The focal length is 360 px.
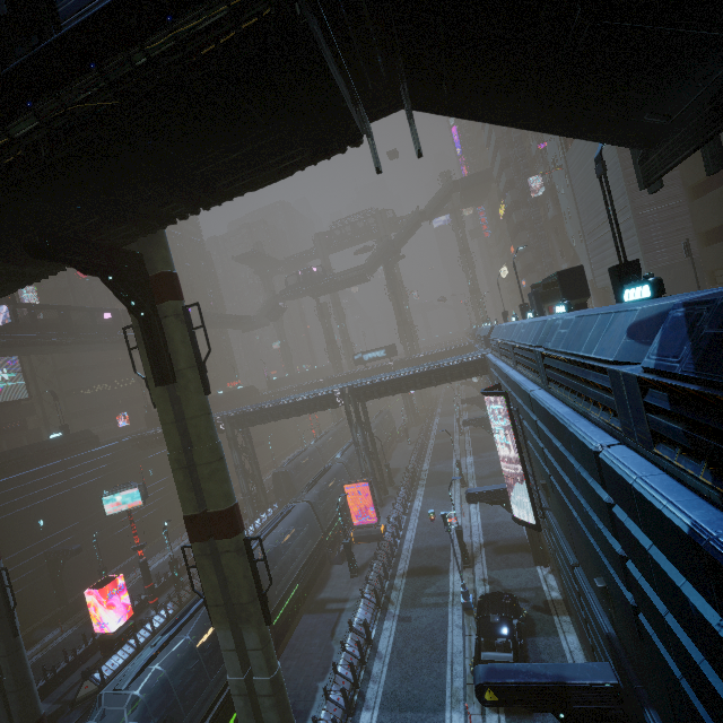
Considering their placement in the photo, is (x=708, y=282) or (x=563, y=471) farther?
(x=708, y=282)

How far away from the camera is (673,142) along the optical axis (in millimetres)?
7641

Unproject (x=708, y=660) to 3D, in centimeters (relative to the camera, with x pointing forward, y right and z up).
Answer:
(397, 381, -328)

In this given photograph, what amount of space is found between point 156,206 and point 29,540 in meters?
35.4

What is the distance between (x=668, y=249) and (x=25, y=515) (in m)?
52.9

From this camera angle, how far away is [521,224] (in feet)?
167

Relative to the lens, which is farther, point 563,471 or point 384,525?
point 384,525

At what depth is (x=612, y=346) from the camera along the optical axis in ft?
20.1

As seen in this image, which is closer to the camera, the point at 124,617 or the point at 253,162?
the point at 253,162

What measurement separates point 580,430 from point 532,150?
51114 millimetres

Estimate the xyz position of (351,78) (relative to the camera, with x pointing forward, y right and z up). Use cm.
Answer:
(888, -24, 695)

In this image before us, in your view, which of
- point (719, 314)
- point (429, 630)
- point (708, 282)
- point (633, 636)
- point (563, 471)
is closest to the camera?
point (719, 314)

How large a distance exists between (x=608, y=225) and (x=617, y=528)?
97.4 feet

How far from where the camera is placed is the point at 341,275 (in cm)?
6800

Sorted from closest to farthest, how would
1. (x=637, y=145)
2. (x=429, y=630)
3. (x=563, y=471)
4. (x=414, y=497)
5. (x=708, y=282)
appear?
(x=637, y=145) < (x=563, y=471) < (x=429, y=630) < (x=708, y=282) < (x=414, y=497)

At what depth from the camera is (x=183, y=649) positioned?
1622 cm

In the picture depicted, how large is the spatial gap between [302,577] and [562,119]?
25962 mm

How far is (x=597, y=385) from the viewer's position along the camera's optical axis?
732cm

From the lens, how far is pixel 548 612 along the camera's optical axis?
1769 centimetres

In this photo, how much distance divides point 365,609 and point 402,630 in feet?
7.94

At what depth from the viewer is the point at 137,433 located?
141ft

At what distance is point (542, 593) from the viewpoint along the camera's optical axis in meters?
19.0

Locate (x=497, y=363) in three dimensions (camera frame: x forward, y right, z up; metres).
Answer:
(22.03, 8.30, -0.10)
